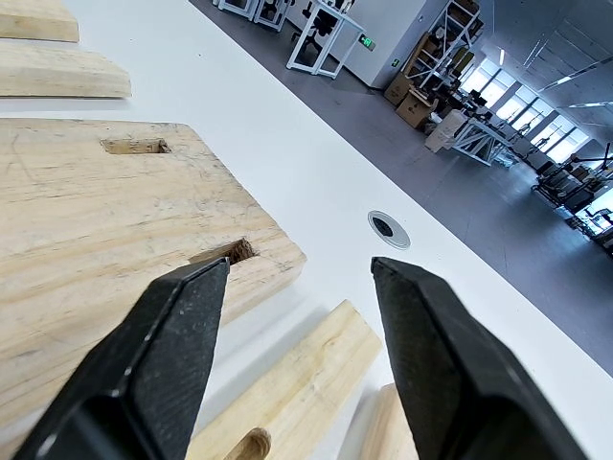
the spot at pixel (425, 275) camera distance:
7.7cm.
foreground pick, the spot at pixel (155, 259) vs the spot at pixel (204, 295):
The spot at pixel (204, 295).
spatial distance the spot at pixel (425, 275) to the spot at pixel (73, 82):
26.2cm.
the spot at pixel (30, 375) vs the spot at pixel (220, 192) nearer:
The spot at pixel (30, 375).
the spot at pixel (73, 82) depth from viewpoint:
20.3cm.
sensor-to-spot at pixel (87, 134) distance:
16.0cm.
